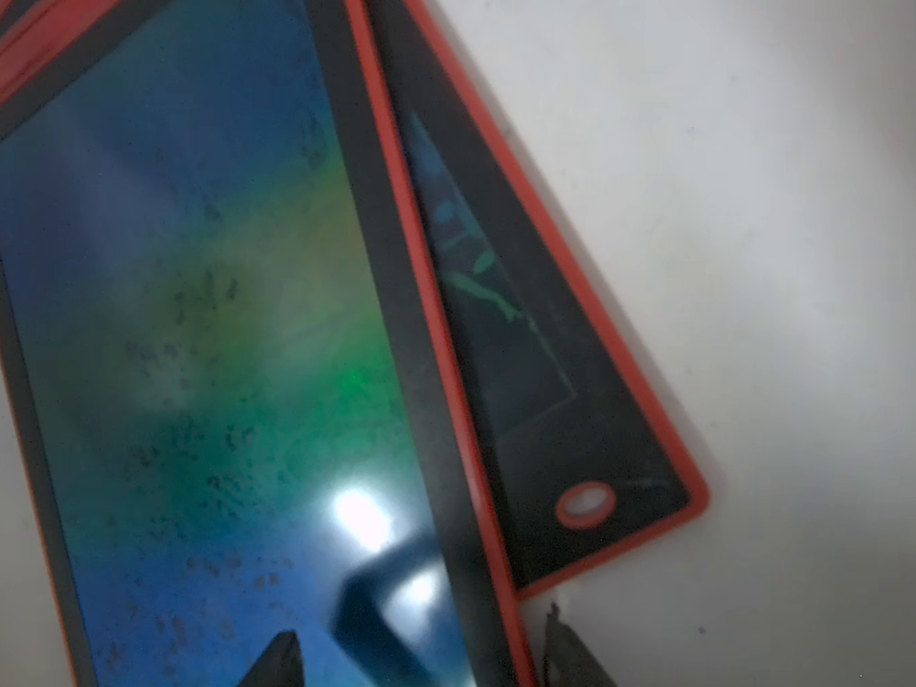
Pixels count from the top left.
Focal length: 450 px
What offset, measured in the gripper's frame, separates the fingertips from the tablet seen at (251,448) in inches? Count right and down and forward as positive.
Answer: -1.7, -1.0, 1.3
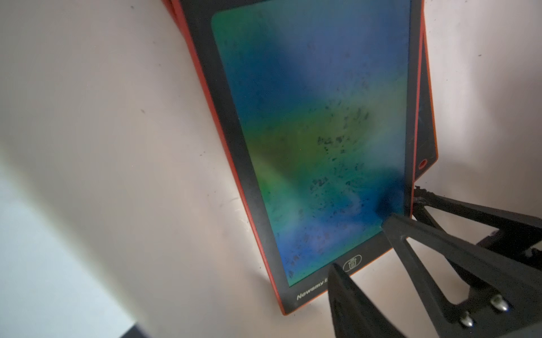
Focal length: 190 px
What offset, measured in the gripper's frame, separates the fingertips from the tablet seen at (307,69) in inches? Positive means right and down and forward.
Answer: 0.9, -3.4, 2.0
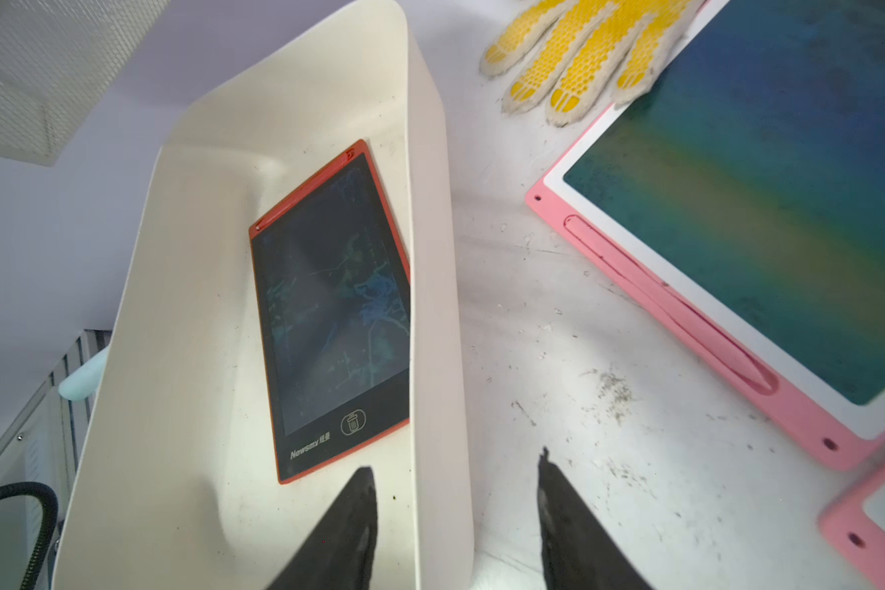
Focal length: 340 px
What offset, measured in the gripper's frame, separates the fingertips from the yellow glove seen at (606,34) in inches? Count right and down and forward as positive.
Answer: 3.9, -5.2, 8.1
